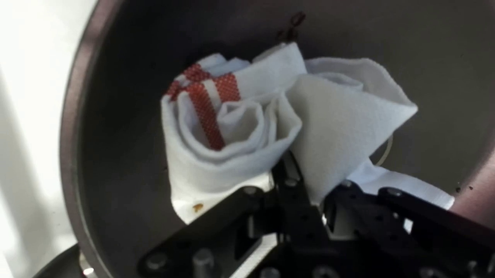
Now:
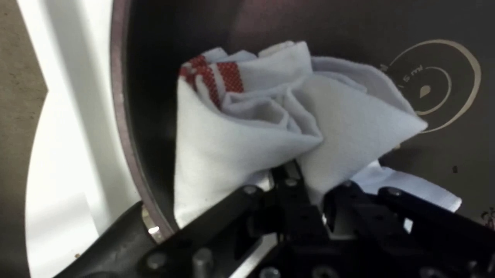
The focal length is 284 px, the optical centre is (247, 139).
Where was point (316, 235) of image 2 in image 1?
on the gripper
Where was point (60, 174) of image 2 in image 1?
out of view
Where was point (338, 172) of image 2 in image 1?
moved
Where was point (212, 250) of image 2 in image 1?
on the gripper
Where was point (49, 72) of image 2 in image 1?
out of view
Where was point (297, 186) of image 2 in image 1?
on the gripper
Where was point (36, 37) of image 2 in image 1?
out of view
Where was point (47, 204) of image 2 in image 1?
out of view
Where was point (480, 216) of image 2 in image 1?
hidden
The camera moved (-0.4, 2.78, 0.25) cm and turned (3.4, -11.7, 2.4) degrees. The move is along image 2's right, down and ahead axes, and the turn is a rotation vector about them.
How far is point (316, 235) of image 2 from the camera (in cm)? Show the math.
Match in image 1: it moves with the camera, so can't triangulate
Estimated depth ≈ 8.9 cm
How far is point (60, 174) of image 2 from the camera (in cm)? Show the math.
Match in image 1: out of view, so can't triangulate
Estimated depth ≈ 20.5 cm
